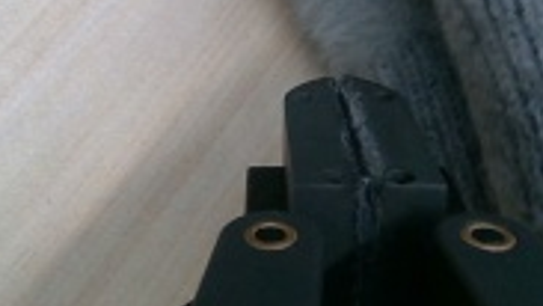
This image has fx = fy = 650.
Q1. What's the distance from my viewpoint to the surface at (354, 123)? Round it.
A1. 9 cm from the camera.

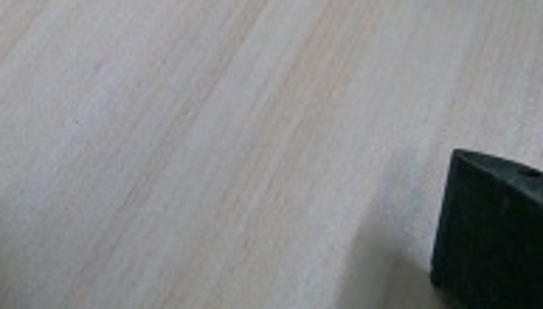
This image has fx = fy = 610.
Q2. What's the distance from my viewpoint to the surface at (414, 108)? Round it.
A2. 13 cm from the camera.

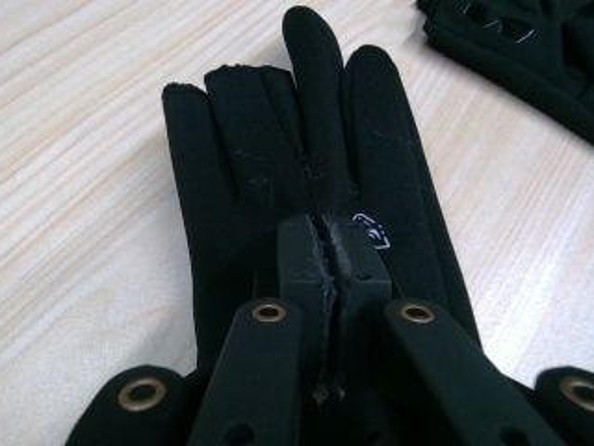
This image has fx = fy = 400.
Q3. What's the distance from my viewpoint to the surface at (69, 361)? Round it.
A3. 12 cm from the camera.

